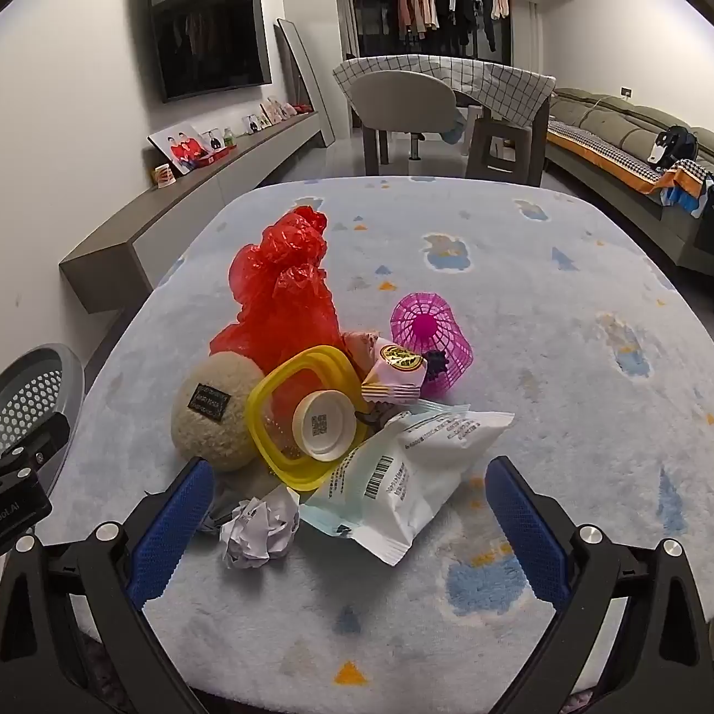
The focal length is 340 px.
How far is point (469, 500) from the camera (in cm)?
17.6
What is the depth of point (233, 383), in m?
0.185
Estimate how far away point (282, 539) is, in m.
0.150
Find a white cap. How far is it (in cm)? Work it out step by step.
Location: (325, 425)
Edges: (324, 390), (324, 461)
Apparent size = 461 - 390 = 71 px
True size ≈ 4.1 cm
Depth = focal length * true size / apparent size = 340 * 4.1 / 71 = 19.6 cm
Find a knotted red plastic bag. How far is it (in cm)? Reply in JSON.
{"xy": [276, 278], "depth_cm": 20.6}
